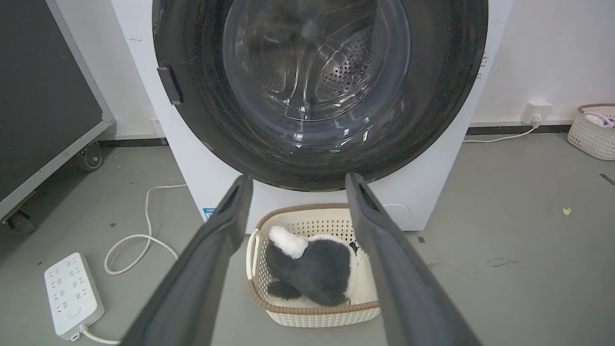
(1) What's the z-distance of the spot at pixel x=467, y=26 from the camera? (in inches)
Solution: Depth: 12.1in.
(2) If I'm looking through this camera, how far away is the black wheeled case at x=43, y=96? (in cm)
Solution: Around 75.3cm.
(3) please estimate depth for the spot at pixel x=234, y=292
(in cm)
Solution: The camera is 56.4cm from the spot at pixel x=234, y=292.
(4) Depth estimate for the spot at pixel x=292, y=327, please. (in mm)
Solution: About 500mm from the camera.
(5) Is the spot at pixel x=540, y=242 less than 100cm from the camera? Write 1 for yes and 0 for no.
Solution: 1
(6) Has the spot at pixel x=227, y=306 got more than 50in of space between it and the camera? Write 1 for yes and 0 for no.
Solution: 0
